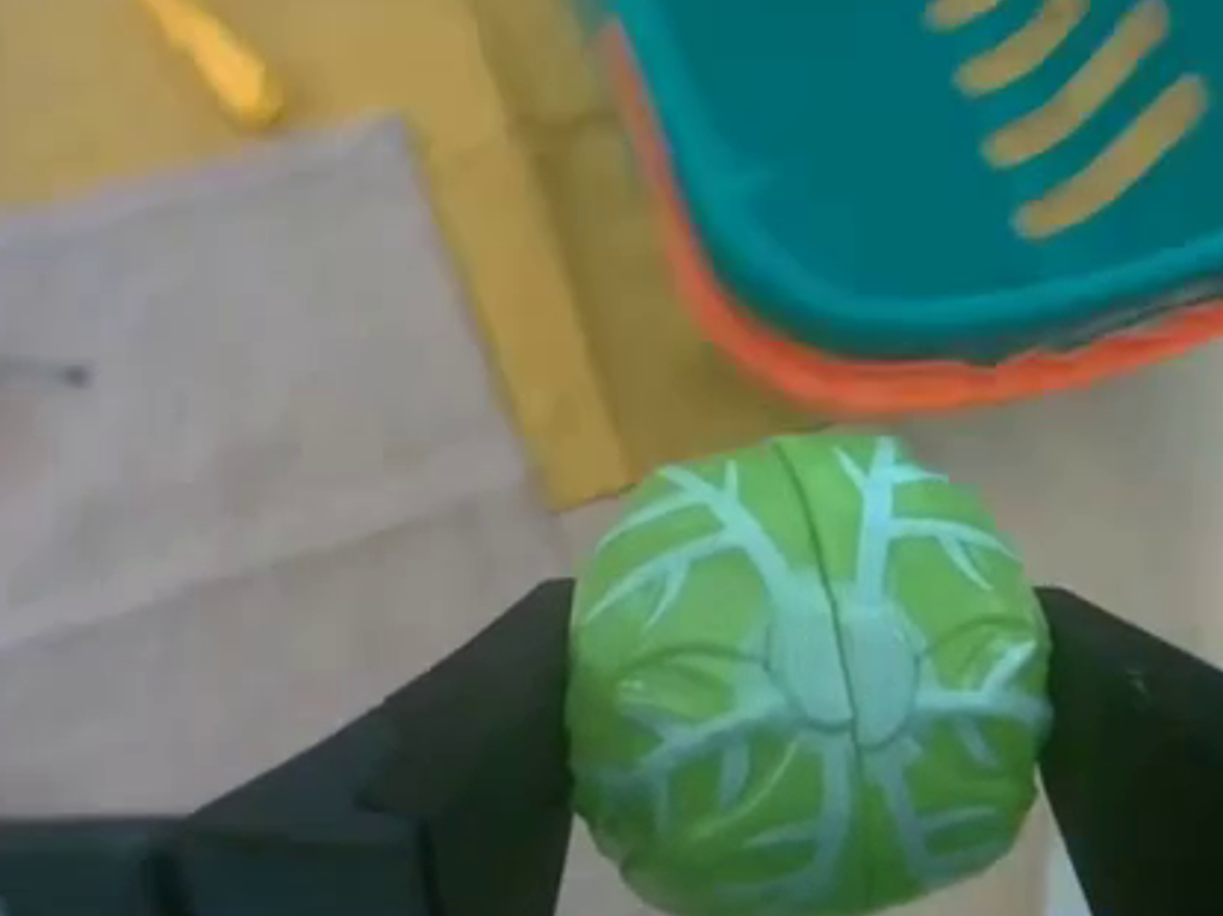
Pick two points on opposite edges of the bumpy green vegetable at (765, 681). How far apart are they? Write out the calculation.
Real size ≈ 4.5 cm
Edge pixels: (570, 681), (1044, 681)
Size in pixels = 1044 - 570 = 474 px
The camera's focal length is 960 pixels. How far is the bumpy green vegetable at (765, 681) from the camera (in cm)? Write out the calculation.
Distance from the camera = focal length * real size / size in pixels = 960 * 4.5 / 474 = 9.1 cm
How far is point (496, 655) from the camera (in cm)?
8.6
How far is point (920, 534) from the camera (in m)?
0.091
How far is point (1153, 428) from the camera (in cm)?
28.6
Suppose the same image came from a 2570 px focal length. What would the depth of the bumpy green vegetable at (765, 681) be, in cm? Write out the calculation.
Distance from the camera = focal length * real size / size in pixels = 2570 * 4.5 / 474 = 24.4 cm
